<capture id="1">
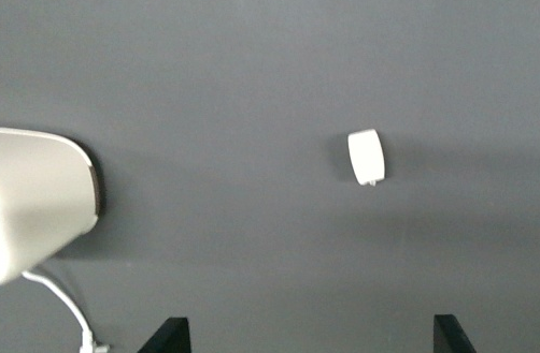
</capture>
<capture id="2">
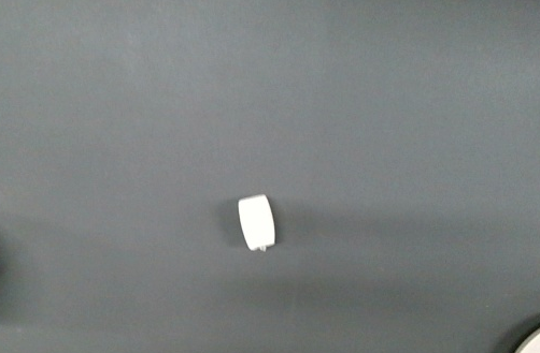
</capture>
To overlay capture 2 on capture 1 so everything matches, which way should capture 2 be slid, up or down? up
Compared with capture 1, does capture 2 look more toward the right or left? right
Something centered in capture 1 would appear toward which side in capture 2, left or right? left
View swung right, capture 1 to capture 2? yes
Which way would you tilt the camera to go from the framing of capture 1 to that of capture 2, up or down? up
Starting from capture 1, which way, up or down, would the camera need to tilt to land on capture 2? up
